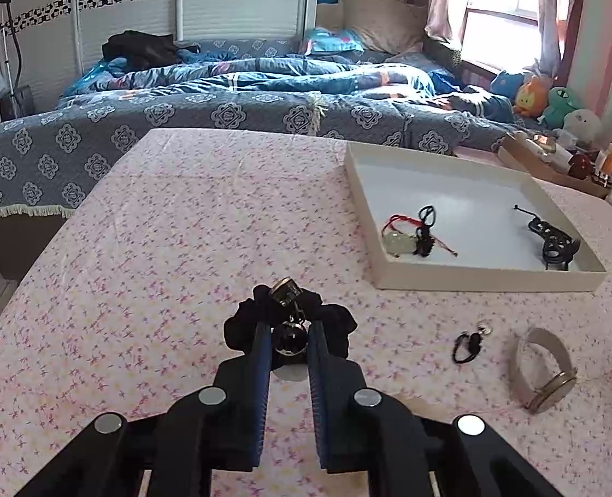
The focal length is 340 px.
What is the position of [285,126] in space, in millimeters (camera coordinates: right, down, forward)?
(-48, -299, 794)

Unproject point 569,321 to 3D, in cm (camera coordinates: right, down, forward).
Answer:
(29.1, 7.9, 28.2)

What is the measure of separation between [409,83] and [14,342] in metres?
1.641

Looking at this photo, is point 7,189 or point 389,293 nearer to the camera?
point 389,293

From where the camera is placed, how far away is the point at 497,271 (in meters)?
0.283

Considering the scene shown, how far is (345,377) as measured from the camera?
85 mm

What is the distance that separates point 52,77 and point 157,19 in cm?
114.1

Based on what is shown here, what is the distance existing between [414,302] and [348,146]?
0.786 ft

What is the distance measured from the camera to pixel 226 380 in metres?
0.082

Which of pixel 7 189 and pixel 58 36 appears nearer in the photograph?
pixel 7 189

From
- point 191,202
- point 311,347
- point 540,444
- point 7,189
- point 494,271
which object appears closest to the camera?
point 311,347

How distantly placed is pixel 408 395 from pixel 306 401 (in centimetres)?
7.3

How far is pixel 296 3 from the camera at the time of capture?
82.61 inches

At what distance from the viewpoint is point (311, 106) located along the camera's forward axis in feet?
2.594

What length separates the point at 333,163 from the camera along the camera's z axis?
0.468 m

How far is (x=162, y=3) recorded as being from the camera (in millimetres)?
1961

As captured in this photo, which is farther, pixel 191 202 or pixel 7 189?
pixel 7 189

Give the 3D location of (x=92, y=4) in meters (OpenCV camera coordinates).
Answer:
(-1.723, -2.033, 1.809)

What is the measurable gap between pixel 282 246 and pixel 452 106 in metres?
0.996

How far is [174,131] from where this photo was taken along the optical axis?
514 mm

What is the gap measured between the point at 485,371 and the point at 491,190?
1.107 ft

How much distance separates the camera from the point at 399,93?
132.9 cm

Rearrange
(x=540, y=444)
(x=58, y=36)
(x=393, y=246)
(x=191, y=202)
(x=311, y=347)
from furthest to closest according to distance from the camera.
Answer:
(x=58, y=36) → (x=191, y=202) → (x=393, y=246) → (x=540, y=444) → (x=311, y=347)
